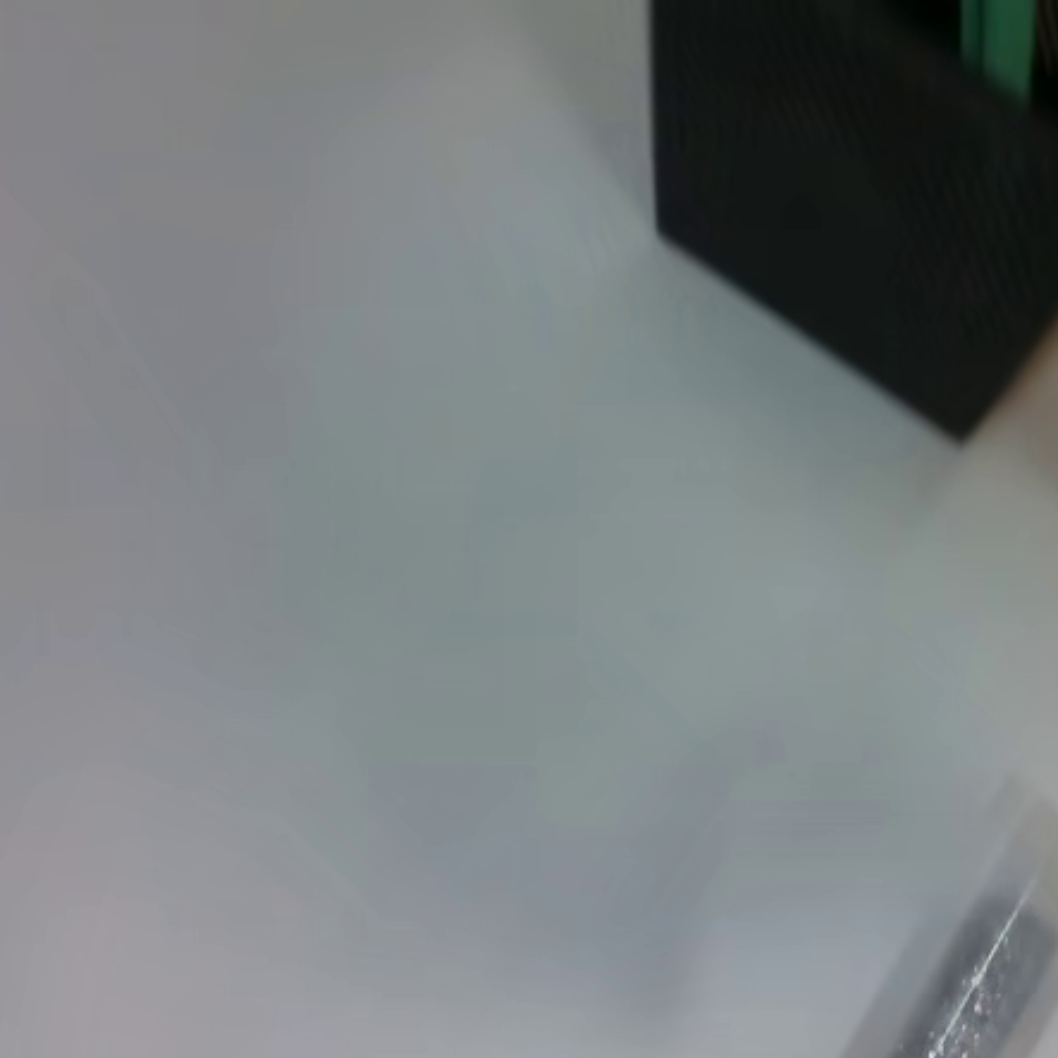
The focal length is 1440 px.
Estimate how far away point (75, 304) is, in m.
0.26
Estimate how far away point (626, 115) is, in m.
0.28
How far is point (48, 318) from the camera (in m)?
0.26
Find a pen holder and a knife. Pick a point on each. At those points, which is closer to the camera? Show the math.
Pen holder: at (899, 194), depth ≈ 19.7 cm
Knife: at (961, 1037), depth ≈ 24.3 cm
Comparison: 19.7 < 24.3
Answer: pen holder
